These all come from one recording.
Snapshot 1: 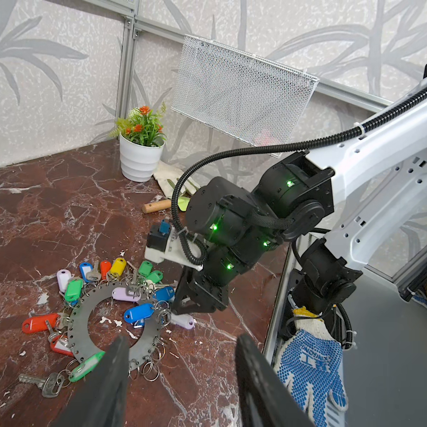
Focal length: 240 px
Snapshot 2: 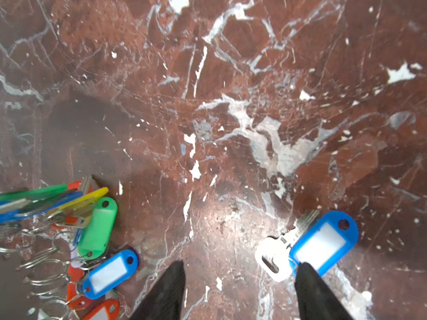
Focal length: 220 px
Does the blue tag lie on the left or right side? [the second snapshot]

right

